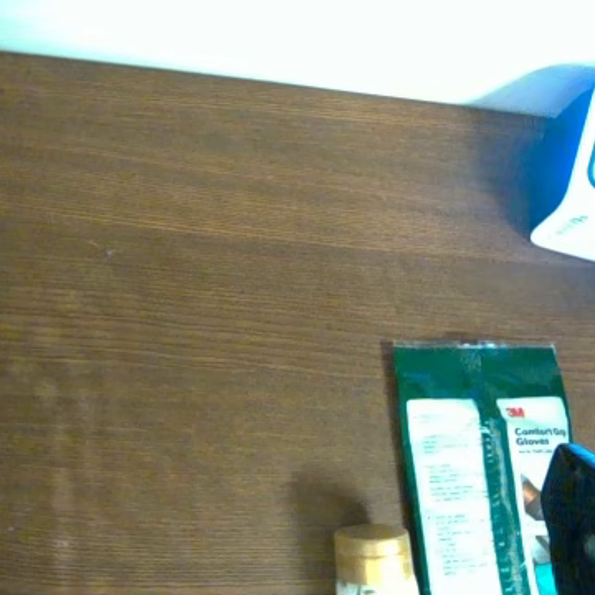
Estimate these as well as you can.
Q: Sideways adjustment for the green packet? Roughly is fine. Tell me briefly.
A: 18 centimeters right to line up with the green packet.
